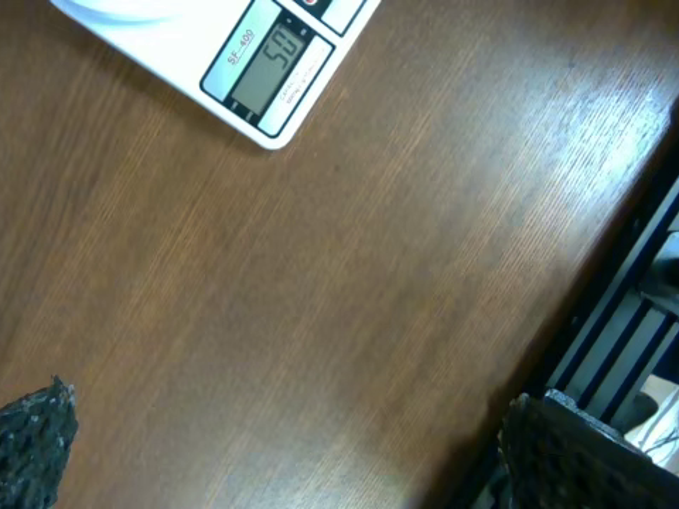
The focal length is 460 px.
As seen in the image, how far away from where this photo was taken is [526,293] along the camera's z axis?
1.081 feet

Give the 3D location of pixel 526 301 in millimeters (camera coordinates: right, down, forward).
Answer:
(129, 33, 330)

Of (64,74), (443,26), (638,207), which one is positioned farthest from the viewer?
(638,207)

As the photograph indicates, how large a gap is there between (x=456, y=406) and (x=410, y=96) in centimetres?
21.5

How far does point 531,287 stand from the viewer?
1.080 ft

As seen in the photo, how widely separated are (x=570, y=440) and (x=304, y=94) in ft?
0.795

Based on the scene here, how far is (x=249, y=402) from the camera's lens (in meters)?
0.311

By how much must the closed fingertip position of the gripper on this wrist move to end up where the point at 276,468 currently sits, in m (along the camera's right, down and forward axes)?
(-0.035, 0.117, 0.224)

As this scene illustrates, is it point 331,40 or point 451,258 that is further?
point 451,258

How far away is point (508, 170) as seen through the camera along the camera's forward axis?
12.49 inches

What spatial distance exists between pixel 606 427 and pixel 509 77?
243 mm

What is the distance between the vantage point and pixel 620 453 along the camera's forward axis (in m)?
0.073

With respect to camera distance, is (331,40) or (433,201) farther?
(433,201)

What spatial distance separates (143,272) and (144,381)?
7.5 cm

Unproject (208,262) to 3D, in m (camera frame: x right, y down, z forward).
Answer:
(-0.087, 0.005, 0.296)

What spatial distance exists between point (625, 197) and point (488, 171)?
0.099 m

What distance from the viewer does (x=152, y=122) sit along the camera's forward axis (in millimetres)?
282

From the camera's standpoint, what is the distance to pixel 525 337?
33.3 centimetres

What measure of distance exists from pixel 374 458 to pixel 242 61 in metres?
0.278

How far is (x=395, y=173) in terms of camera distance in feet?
1.006

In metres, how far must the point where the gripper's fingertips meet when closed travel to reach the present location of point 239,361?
0.223

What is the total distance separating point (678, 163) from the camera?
322 millimetres

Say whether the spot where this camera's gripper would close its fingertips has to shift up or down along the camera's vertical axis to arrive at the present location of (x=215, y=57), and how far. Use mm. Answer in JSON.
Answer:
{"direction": "up", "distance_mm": 149}

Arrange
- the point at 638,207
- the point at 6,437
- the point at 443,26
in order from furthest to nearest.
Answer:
the point at 638,207 > the point at 443,26 > the point at 6,437

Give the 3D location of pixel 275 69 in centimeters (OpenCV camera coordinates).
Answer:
(-3.9, -11.0, 27.1)

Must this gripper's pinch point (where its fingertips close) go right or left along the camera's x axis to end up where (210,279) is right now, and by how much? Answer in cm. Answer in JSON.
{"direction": "left", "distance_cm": 7.6}

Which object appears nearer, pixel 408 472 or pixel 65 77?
pixel 65 77
